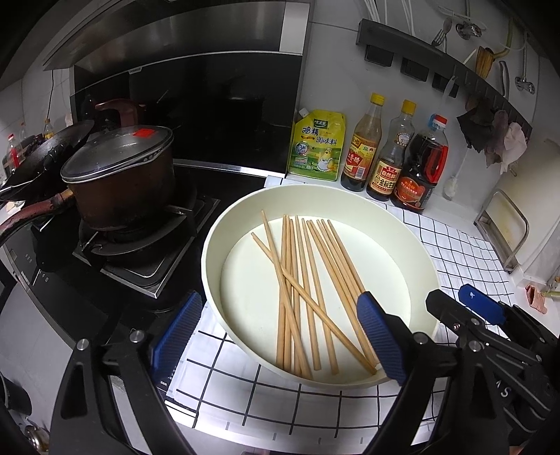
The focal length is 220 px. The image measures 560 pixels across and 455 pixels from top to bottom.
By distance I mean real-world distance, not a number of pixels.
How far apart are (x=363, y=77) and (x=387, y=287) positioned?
0.454 meters

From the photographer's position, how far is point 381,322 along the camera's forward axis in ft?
0.264

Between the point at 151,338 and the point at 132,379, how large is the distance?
0.91 inches

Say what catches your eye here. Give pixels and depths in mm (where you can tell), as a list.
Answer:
- round cream tray (224, 224): 253 mm
- lidded dark pot (118, 182): 198 mm
- wok (38, 164)
- yellow seasoning pouch (316, 147): 487 mm

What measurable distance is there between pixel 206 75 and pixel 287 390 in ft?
1.892

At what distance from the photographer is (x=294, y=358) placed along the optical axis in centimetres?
19.0

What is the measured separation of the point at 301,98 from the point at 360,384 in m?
0.545

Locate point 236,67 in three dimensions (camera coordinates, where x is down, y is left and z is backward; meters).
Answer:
(-0.354, 0.090, -0.345)

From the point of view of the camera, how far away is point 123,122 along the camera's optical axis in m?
0.247

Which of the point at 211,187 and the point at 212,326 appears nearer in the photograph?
the point at 212,326

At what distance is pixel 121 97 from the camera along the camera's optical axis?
404mm

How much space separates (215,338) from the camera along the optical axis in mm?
211

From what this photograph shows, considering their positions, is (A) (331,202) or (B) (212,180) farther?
(B) (212,180)

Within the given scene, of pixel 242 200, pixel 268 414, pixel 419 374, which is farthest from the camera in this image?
pixel 242 200

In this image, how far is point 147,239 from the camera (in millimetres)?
254

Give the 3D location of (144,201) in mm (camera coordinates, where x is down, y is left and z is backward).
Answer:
(-45, 181, -245)

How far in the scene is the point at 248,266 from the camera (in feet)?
0.884

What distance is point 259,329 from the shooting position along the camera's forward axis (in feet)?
0.689
